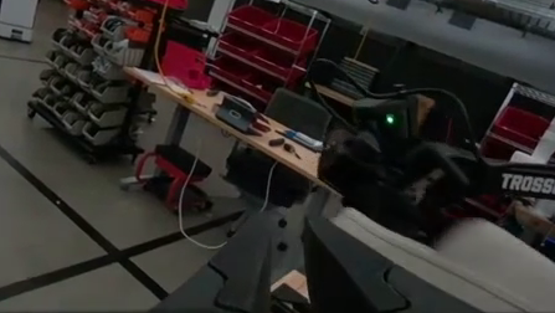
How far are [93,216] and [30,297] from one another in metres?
0.76

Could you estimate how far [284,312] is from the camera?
749 mm

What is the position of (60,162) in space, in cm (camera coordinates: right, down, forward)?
(-155.5, 4.0, 276.1)

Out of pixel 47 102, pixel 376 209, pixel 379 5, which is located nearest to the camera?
pixel 376 209

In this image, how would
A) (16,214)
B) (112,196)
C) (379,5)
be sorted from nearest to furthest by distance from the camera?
(16,214) < (112,196) < (379,5)

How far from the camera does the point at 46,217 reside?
2148 millimetres

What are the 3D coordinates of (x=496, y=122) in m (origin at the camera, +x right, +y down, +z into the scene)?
(1.918, -0.299, 3.677)

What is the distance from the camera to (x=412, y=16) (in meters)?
4.67

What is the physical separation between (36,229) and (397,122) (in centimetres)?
213.4

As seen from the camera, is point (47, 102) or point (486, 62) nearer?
point (47, 102)

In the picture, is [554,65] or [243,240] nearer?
[243,240]

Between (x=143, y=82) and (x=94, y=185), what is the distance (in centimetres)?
78.2

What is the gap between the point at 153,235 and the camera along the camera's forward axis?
2406 millimetres

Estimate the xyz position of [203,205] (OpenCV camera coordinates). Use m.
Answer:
(-0.547, 0.358, 2.891)

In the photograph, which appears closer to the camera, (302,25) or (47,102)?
(47,102)

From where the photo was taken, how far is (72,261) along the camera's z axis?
1.91 metres

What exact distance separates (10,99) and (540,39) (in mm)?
5114

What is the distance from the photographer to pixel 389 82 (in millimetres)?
4505

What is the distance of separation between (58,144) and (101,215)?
100.6cm

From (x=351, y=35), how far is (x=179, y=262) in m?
3.50

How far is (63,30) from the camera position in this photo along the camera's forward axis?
10.135ft

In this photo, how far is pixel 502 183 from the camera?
1.687 ft

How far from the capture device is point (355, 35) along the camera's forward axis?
4.75 meters
